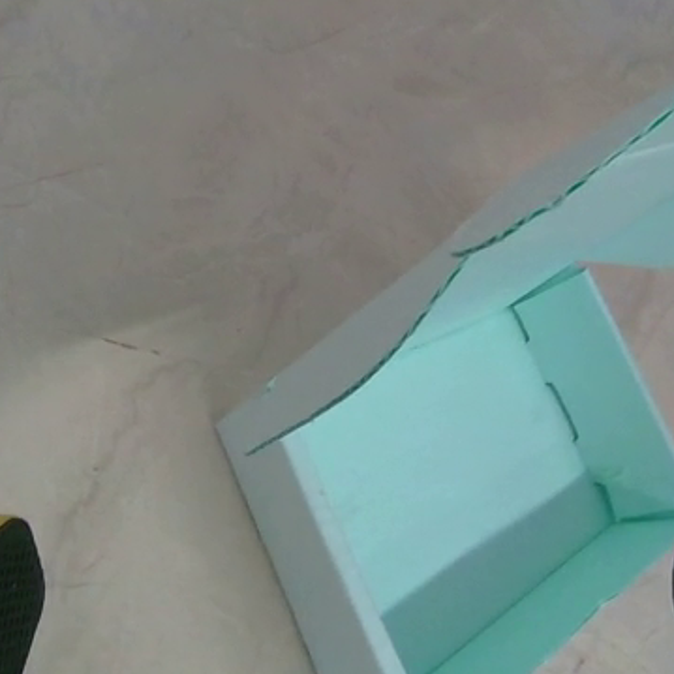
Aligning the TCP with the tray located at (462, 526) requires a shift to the right.
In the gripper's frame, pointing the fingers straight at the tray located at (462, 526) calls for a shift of 38mm right and 122mm down.
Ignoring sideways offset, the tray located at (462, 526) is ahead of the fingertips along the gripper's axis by 128mm.
